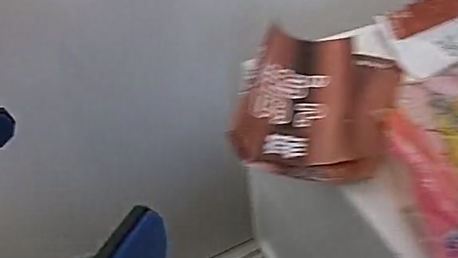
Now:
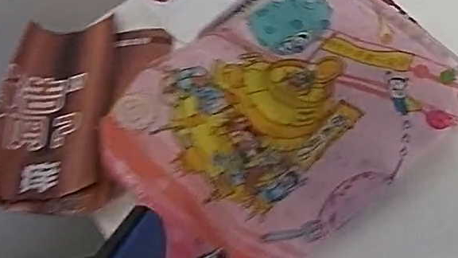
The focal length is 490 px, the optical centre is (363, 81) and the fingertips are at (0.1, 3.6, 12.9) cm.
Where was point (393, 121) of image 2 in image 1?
out of view
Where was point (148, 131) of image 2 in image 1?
[423, 128]
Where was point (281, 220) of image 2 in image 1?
out of view
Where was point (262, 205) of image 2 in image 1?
out of view
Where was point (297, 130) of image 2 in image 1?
out of view
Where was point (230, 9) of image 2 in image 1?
[455, 61]
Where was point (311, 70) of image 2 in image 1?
out of view
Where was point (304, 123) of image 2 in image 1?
out of view
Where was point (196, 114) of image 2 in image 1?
[449, 127]
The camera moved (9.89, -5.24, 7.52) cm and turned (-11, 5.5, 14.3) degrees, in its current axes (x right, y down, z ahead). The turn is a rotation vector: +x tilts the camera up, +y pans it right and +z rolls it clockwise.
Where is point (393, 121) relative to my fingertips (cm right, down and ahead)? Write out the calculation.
Same point in image 1: out of view, so can't triangulate
Depth by eye ≈ 22.0 cm
Right of the camera = (x - centre x) · depth / focal length = (393 - 363) · 22.0 / 490 = 1.3 cm
Down from the camera = (y - centre y) · depth / focal length = (121 - 81) · 22.0 / 490 = 1.8 cm
Offset = (right, down, depth) - fingertips = (1.3, 1.8, 22.0) - (0.1, 3.6, 12.9) = (1.2, -1.8, 9.1) cm
Would the fingertips close on that exact spot? no
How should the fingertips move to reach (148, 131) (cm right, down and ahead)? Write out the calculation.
Same point in image 1: (423, 128)
Lens distortion: too large to triangulate
Depth by eye ≈ 20.0 cm
Right of the camera ≈ -9.5 cm
Down from the camera ≈ 2.2 cm
Offset = (right, down, depth) - fingertips = (-9.5, 2.2, 20.0) - (0.1, 3.6, 12.9) = (-9.6, -1.4, 7.1) cm
Would the fingertips close on that exact spot? no
